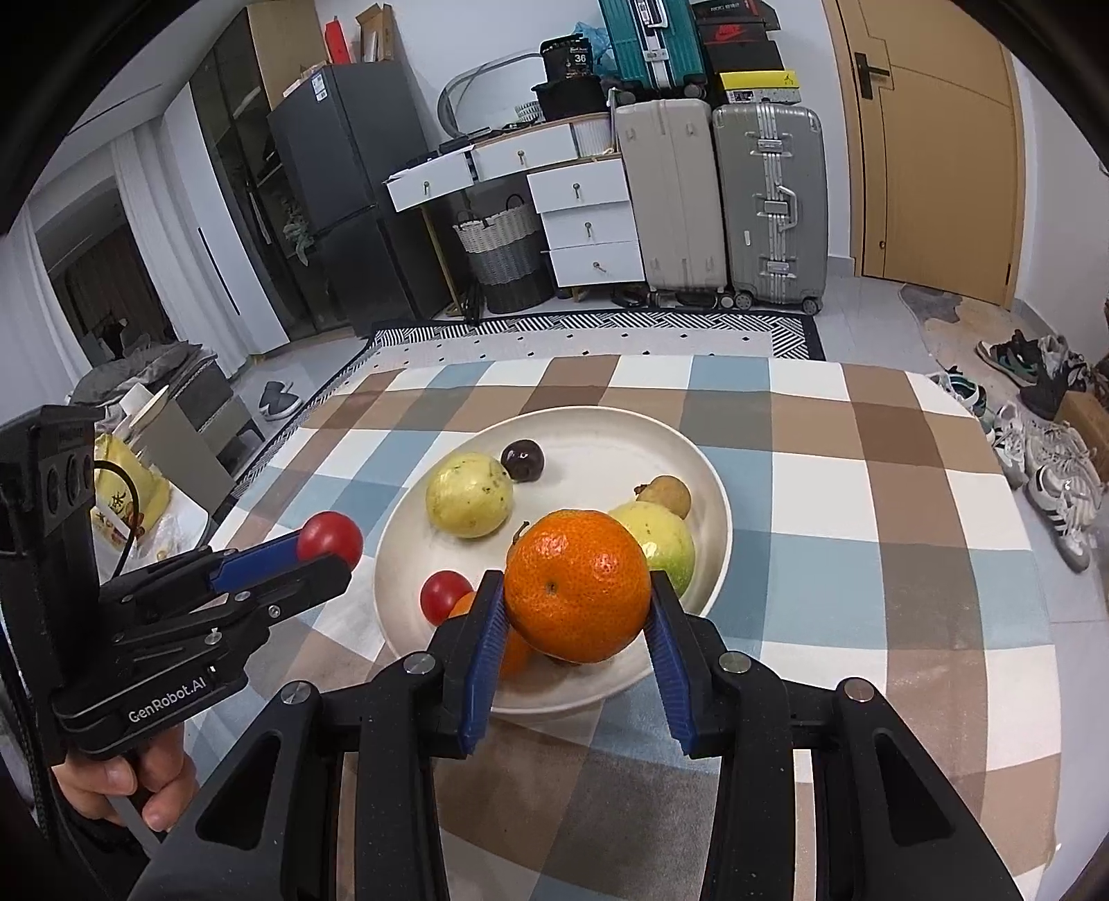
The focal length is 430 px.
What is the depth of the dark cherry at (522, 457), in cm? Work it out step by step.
Actual span ≈ 2.8 cm
Edges: (512, 442), (536, 479)
Span in pixels = √((536 − 512)² + (479 − 442)²) = 44 px
Distance from the camera = focal length × actual span / span in pixels = 430 × 2.8 / 44 = 27.4 cm
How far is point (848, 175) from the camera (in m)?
1.130
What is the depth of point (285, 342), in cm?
237.7
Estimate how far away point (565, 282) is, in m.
1.511
